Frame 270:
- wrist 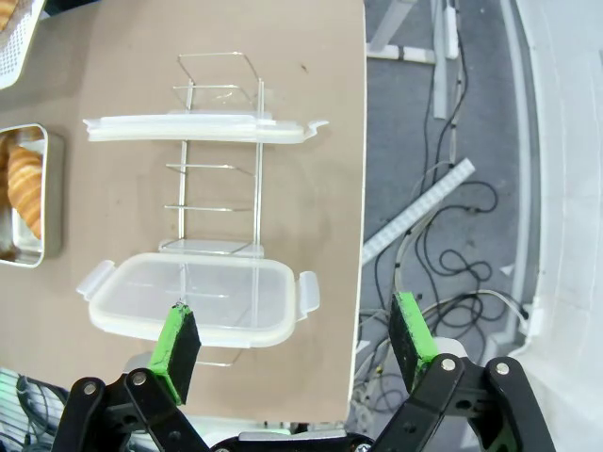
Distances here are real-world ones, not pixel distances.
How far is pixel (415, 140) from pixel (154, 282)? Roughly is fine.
about 119 centimeters

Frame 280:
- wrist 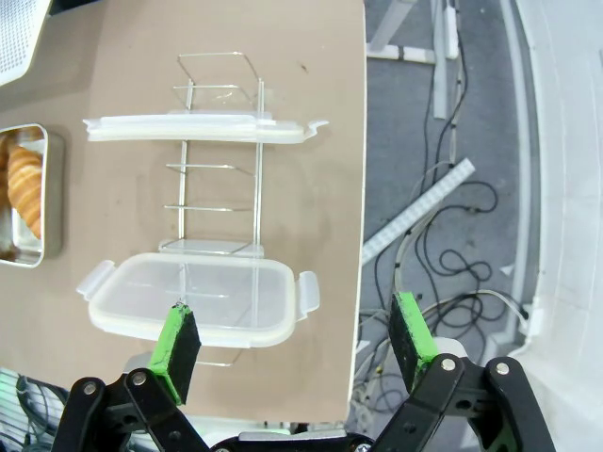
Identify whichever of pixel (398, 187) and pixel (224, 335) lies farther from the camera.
pixel (398, 187)

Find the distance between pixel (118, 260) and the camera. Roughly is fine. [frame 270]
about 40 centimeters

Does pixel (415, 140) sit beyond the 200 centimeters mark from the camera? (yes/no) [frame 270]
no

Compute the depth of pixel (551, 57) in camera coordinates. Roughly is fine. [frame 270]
about 102 centimeters

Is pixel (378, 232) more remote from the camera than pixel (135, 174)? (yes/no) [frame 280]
yes

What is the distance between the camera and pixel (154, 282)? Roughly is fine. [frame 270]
about 31 centimeters

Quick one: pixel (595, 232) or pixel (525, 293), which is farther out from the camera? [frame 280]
pixel (525, 293)

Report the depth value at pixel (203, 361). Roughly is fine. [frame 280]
about 41 centimeters

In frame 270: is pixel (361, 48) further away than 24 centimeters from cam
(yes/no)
yes

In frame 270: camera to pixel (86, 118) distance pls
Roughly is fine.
about 38 centimeters

